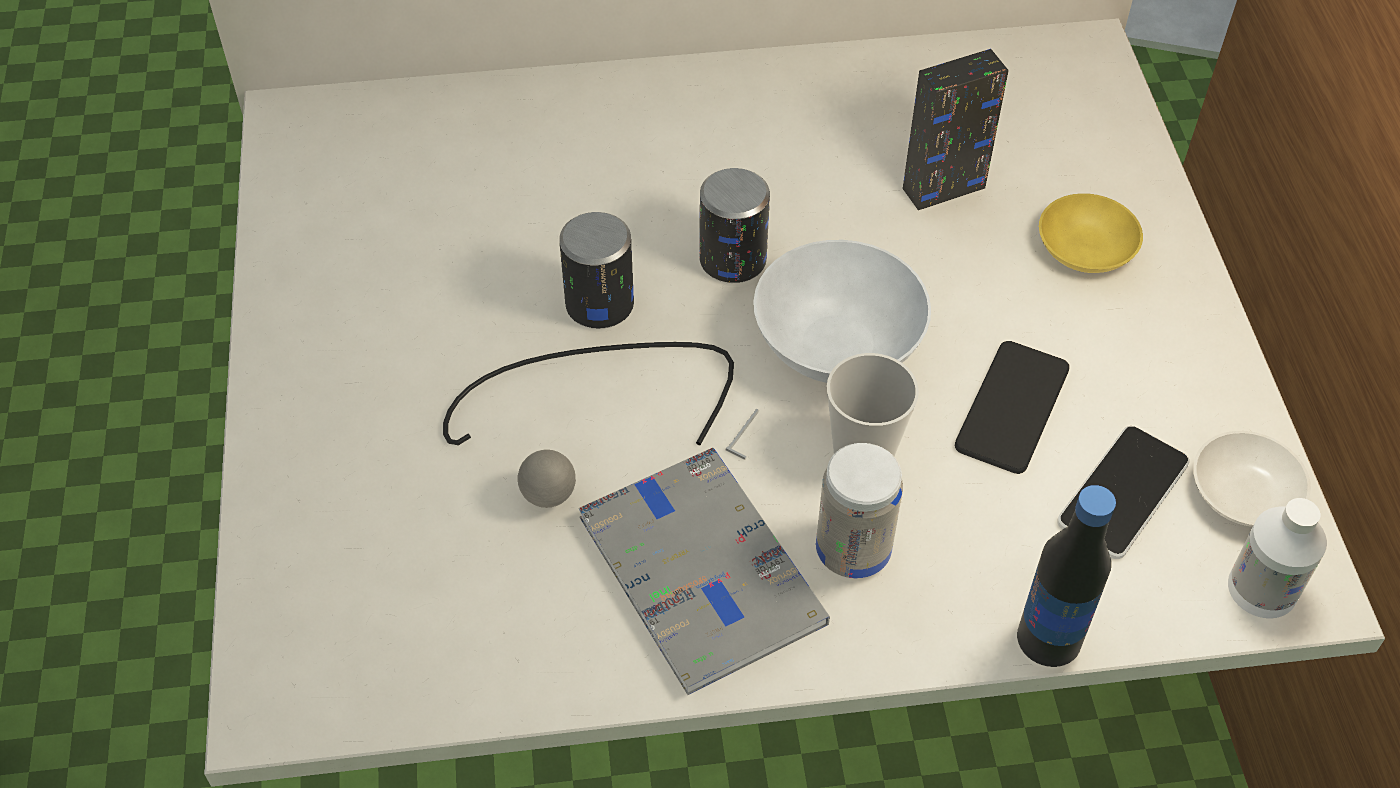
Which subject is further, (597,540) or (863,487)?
(597,540)

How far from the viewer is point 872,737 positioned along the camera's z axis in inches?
93.24

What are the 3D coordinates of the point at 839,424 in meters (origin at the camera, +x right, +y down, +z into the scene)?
(0.134, 0.029, 1.591)

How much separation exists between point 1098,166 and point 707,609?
75.2cm

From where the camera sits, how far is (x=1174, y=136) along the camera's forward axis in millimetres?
3119

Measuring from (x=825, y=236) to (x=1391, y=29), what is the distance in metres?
0.631

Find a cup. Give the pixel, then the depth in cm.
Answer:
(870, 401), 165.9 cm

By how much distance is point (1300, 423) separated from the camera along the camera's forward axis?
2.042 m

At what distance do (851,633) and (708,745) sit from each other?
87.3cm

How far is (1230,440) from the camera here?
165.1 cm

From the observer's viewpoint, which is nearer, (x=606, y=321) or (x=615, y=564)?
(x=615, y=564)

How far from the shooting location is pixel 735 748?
2.357 metres

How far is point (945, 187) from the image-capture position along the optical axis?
1.861m

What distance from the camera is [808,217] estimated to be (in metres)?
1.866

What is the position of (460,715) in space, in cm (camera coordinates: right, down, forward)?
(-21.6, 29.0, 149.1)

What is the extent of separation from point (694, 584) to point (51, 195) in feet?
6.413

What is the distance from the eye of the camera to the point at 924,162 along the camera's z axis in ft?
5.953

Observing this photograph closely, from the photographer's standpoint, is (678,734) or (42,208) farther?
(42,208)
